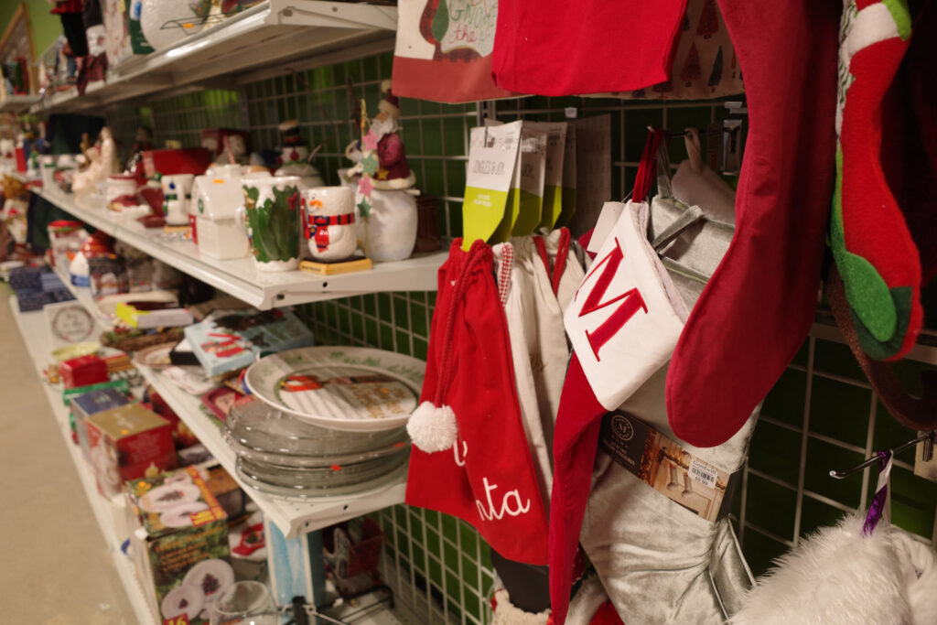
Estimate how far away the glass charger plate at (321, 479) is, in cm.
116.6
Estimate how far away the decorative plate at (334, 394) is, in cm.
130.3
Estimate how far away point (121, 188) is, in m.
2.158
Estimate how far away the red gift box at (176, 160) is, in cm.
196.4
